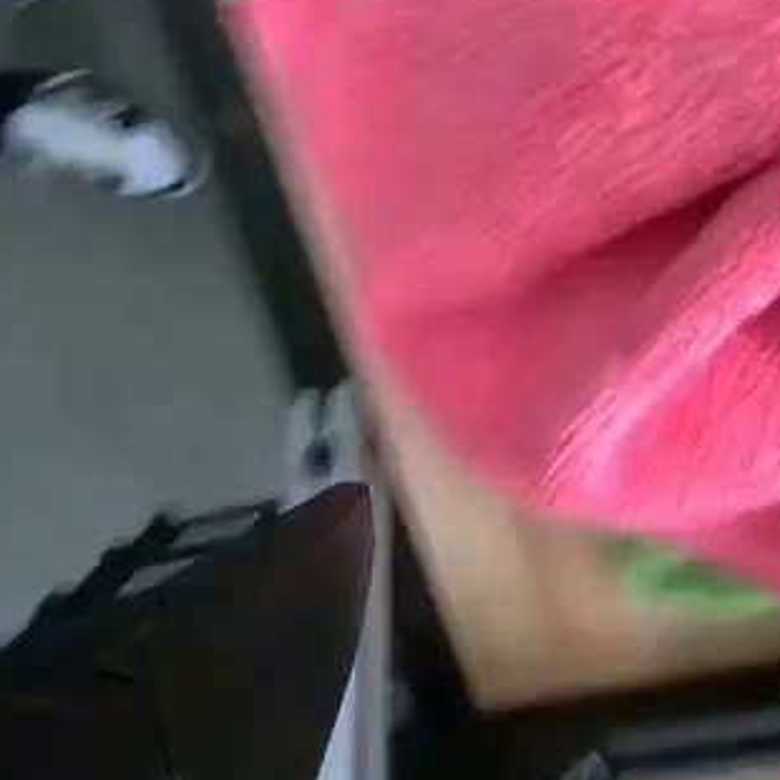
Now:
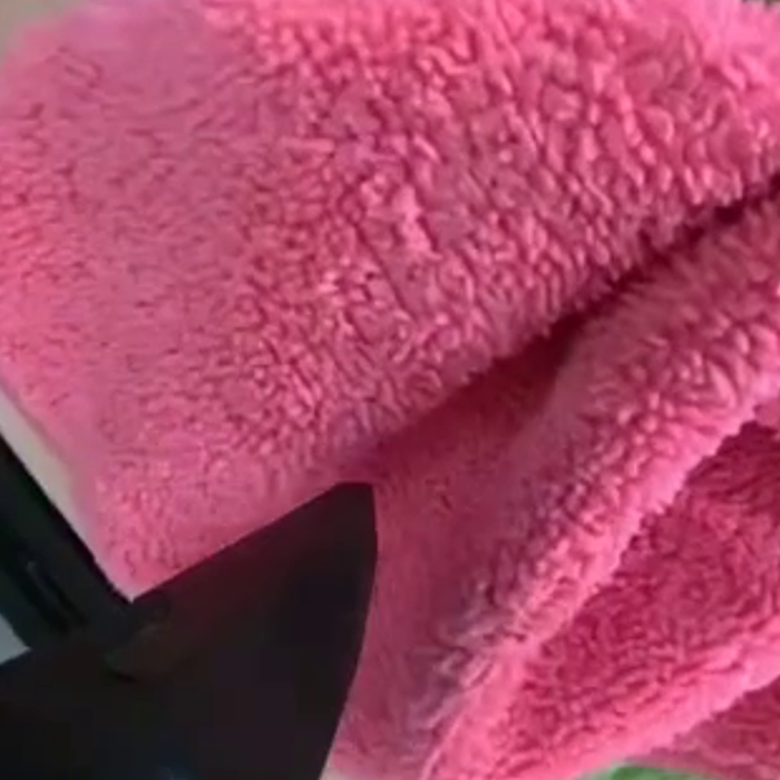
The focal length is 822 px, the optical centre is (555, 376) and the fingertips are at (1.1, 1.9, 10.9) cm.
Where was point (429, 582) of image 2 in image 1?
[580, 354]
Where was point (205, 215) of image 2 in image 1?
[504, 77]
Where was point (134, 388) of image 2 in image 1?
[423, 186]
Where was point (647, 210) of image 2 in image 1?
out of view
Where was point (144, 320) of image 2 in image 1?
[442, 142]
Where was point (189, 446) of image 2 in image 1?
[450, 231]
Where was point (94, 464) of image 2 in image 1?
[373, 243]
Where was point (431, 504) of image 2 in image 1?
[600, 308]
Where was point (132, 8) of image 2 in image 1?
out of view
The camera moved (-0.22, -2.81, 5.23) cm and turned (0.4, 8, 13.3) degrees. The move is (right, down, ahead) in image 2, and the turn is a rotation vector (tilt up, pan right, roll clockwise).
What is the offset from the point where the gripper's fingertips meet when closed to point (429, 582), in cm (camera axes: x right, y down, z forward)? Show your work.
Match in image 1: (580, 354)
Lens distortion: small
Without the rotation = (580, 354) rotated by (-0.4, -8, -13.3) degrees = (461, 368)
Shift in y = 368 − 582 = -214 px
Pixels from centre = 368 − 376 = -8 px
Depth = (focal length × move down − pixels from centre × move ahead) ÷ shift = (822 × (-2.81) − (-8) × 5.23) ÷ (-214) = (-2309.82 − (-41.84)) ÷ (-214) = -2267.98 ÷ (-214) = 10.6 cm
Right of the camera = (x − centre x) × depth ÷ focal length = (429 − 555) × 10.6 ÷ 822 = -1.6 cm
Down from the camera = (y − centre y) × depth ÷ focal length = (582 − 376) × 10.6 ÷ 822 = 2.7 cm
Offset = (right, down, depth) − fingertips = (-1.6, 2.7, 10.6) − (1.1, 1.9, 10.9) = (-2.7, 0.8, -0.3) cm
Between the fingers? maybe
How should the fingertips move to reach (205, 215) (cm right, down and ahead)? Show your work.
Match in image 1: (504, 77)
Lens distortion: small
Without the rotation = (504, 77) rotated by (-0.4, -8, -13.3) degrees = (319, 110)
Shift in x = 319 − 205 = 114 px
Pixels from centre = 319 − 555 = -236 px
Depth = (focal length × move right − pixels from centre × move ahead) ÷ shift = (822 × (-0.22) − (-236) × 5.23) ÷ 114 = (-180.84 − (-1234.28)) ÷ 114 = 1053.44 ÷ 114 = 9.2 cm
Right of the camera = (x − centre x) × depth ÷ focal length = (205 − 555) × 9.2 ÷ 822 = -3.9 cm
Down from the camera = (y − centre y) × depth ÷ focal length = (215 − 376) × 9.2 ÷ 822 = -1.8 cm
Offset = (right, down, depth) − fingertips = (-3.9, -1.8, 9.2) − (1.1, 1.9, 10.9) = (-5.0, -3.7, -1.7) cm
Between the fingers? no
